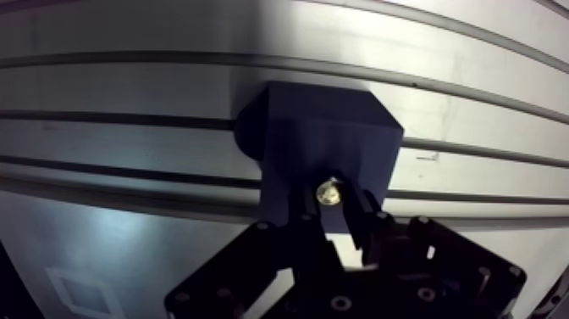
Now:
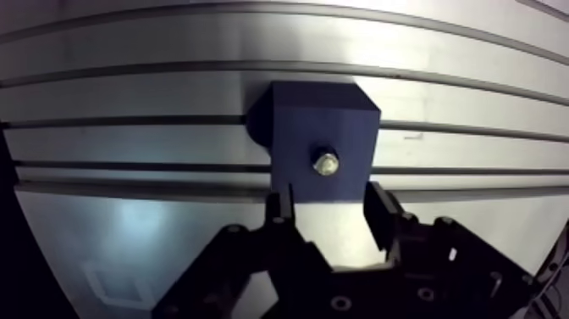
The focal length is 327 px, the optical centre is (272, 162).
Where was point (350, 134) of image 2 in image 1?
[362, 154]
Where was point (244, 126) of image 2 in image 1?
[232, 133]
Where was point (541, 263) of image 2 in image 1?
[544, 295]
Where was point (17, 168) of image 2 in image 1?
out of view
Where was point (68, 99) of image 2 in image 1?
[34, 88]
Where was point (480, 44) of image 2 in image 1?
[509, 57]
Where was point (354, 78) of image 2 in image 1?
[367, 84]
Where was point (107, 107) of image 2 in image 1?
[75, 100]
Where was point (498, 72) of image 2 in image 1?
[524, 90]
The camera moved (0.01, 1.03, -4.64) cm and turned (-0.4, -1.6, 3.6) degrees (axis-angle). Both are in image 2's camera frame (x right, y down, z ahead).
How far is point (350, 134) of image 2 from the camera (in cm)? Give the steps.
In image 1: (362, 154)
Lens distortion: small
With the camera's turn undone = (362, 154) rotated by (0.4, 1.6, -3.6) degrees = (371, 146)
Disparity in x = 371 - 350 = 21 px
Pixels from centre = 371 - 272 = 99 px
Depth = (focal length * move right - pixels from centre * move ahead) / disparity = (327 * 0.01 - 99 * (-4.64)) / 21 = (3.27 - (-459.36)) / 21 = 462.63 / 21 = 22.0 cm
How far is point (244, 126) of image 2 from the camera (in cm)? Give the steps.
In image 1: (232, 133)
Lens distortion: small
With the camera's turn undone = (232, 133) rotated by (0.4, 1.6, -3.6) degrees = (239, 133)
Disparity in y = 133 - 126 = 7 px, too small to triangulate
Depth: about 29.1 cm
